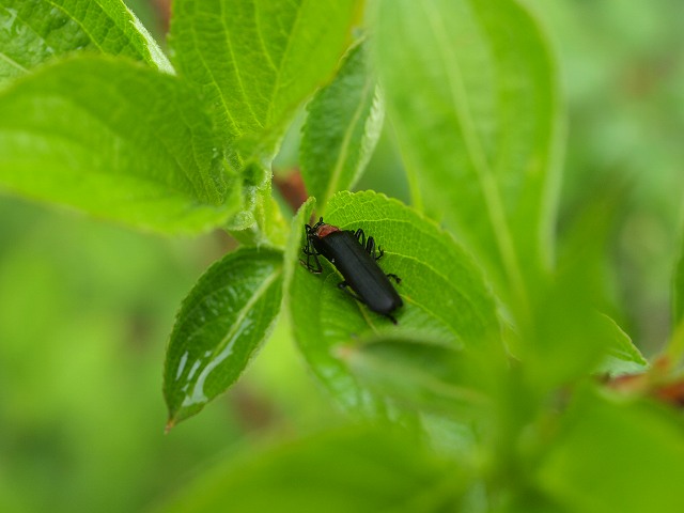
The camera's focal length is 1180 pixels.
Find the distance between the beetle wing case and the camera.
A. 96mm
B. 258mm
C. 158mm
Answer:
A
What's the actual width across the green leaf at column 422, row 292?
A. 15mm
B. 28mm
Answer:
A
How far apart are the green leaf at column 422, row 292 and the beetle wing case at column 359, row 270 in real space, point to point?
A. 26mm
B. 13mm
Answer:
B
